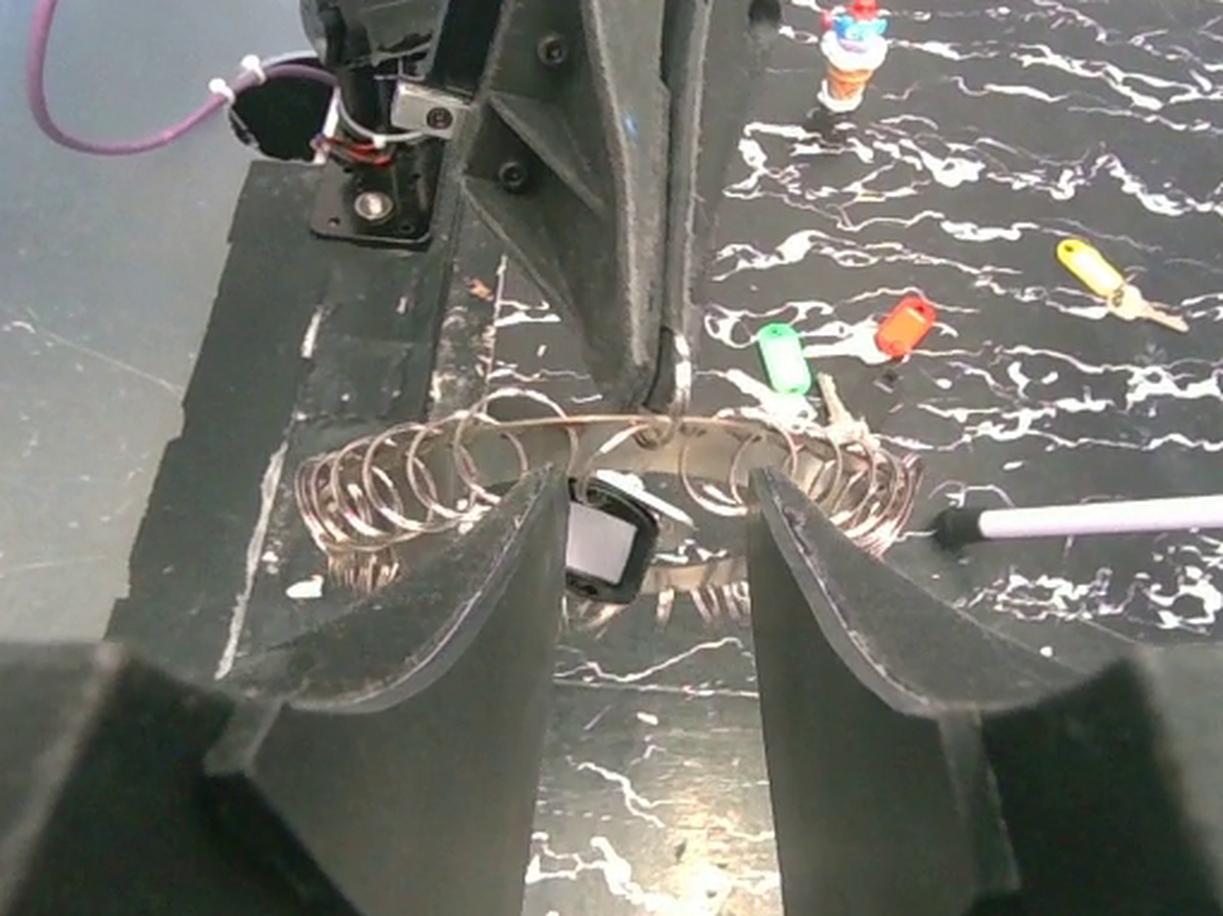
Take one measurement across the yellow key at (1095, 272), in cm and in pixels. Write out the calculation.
Actual span ~ 4.7 cm
Opposite edges: (1063, 240), (1116, 293)
Span in the image = sqrt((1116 - 1063)**2 + (293 - 240)**2) = 75 px
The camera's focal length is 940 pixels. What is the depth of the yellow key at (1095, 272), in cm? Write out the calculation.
Depth = focal length * actual span / span in the image = 940 * 4.7 / 75 = 58.9 cm
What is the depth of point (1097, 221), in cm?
63.0
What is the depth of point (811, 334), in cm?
54.8
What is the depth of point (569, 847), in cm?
39.1
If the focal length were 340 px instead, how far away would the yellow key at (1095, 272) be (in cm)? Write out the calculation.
Depth = focal length * actual span / span in the image = 340 * 4.7 / 75 = 21.3 cm
